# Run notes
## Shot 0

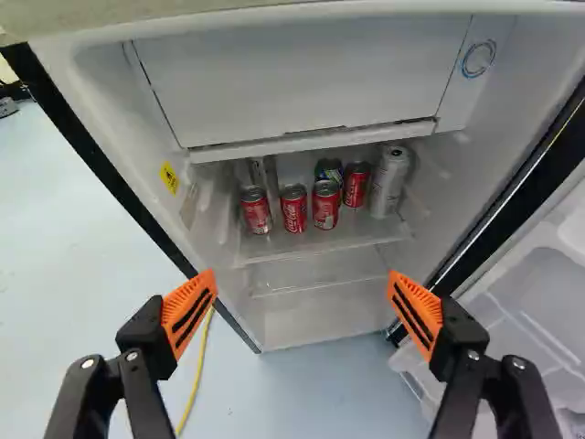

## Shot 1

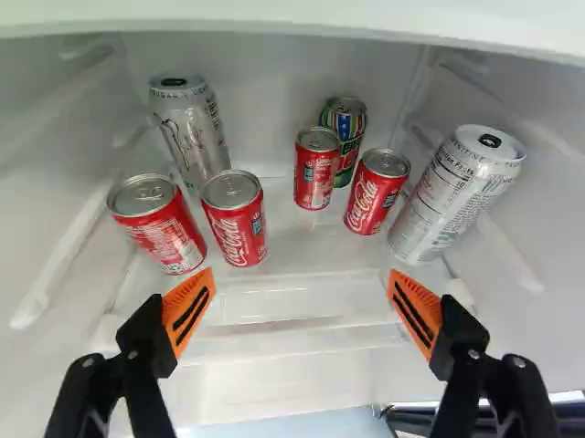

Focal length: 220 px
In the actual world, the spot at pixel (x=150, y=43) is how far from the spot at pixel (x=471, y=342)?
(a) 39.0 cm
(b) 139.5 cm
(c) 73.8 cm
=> a
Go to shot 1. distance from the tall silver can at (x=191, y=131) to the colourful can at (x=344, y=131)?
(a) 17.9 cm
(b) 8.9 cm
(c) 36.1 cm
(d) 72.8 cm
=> a
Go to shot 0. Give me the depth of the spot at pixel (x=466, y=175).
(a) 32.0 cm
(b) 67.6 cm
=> a
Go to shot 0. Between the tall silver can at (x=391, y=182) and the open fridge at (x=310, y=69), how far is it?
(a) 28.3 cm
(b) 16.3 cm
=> a
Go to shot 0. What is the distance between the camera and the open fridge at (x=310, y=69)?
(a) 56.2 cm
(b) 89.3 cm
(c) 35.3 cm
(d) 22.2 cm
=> d
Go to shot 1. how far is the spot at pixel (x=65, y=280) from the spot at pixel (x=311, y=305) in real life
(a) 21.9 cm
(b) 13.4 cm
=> a
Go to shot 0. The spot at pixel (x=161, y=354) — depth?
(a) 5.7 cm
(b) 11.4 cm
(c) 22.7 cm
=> b
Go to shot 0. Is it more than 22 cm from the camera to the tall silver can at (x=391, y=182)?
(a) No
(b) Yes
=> b
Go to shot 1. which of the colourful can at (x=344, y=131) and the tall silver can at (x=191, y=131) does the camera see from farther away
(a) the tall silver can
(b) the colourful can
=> b
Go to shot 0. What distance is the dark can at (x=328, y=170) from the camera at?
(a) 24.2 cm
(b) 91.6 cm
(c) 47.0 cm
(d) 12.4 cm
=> c
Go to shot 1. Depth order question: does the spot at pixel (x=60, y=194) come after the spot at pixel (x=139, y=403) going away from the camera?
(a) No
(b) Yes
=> b
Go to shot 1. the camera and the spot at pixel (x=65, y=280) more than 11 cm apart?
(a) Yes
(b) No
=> a
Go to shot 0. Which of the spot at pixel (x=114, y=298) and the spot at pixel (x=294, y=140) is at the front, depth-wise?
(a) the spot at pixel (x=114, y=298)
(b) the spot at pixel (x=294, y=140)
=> b
